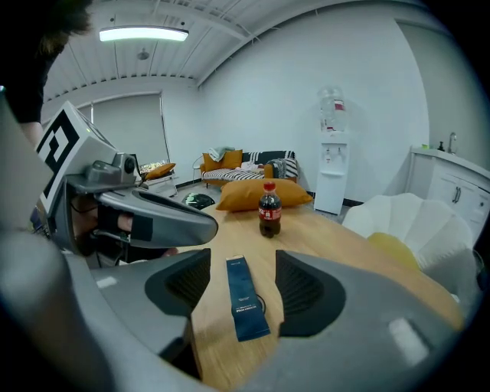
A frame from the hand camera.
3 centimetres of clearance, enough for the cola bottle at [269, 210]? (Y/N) N
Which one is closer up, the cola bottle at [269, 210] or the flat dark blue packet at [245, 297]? flat dark blue packet
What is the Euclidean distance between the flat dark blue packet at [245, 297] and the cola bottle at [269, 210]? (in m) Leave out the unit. 0.189
